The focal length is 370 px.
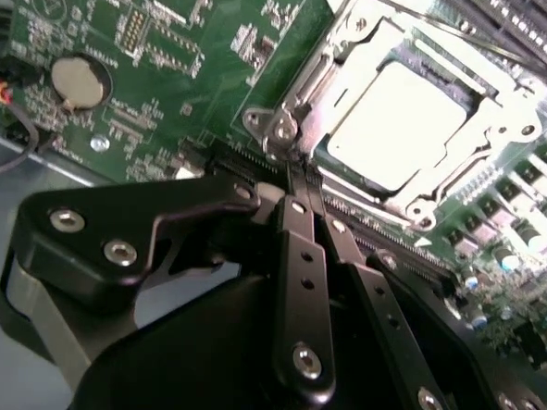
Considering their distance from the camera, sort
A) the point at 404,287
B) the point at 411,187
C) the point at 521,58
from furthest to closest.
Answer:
the point at 411,187 → the point at 521,58 → the point at 404,287

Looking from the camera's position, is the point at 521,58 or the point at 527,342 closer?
the point at 521,58

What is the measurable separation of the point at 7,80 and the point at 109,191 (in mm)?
86

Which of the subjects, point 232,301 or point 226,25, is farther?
point 226,25

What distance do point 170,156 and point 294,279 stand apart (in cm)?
10.2

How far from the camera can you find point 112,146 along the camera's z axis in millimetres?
161

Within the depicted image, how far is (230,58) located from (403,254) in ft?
0.41

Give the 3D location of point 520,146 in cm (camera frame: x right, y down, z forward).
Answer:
(10.2, -2.4, 15.0)

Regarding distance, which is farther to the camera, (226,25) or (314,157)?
(314,157)

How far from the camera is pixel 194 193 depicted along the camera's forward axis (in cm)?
9.9

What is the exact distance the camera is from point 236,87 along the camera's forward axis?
0.470 ft

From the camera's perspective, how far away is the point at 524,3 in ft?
0.39

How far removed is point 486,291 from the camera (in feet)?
0.65

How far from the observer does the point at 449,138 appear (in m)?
0.14

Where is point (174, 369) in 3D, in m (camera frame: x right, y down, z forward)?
(-0.016, 0.027, 0.060)

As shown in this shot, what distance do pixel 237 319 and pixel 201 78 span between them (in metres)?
0.10

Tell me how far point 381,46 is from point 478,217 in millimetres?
94

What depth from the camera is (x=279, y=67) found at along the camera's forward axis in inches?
5.43

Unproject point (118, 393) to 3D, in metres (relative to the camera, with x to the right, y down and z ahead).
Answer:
(-0.023, 0.028, 0.053)

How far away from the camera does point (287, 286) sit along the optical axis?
0.260 feet

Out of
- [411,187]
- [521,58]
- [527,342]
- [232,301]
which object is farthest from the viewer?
[527,342]

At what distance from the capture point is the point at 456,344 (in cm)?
9.2

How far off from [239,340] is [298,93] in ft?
0.31
